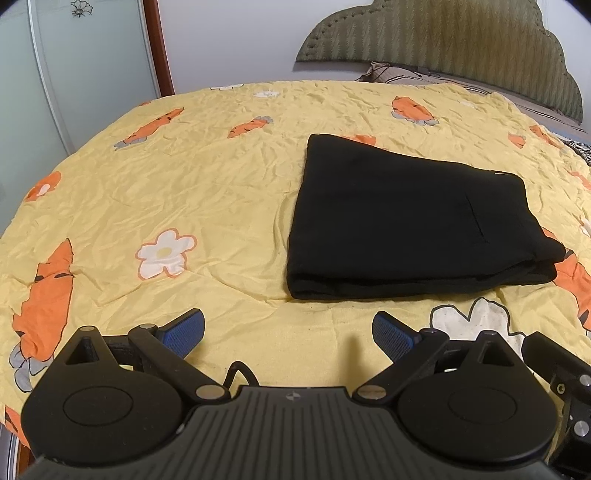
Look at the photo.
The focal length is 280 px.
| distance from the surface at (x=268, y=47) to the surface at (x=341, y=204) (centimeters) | 134 |
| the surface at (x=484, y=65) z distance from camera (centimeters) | 102 |
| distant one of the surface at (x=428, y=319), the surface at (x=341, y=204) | surface at (x=341, y=204) |
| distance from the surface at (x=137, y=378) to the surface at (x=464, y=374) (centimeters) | 9 |
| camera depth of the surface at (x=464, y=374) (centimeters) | 6 |
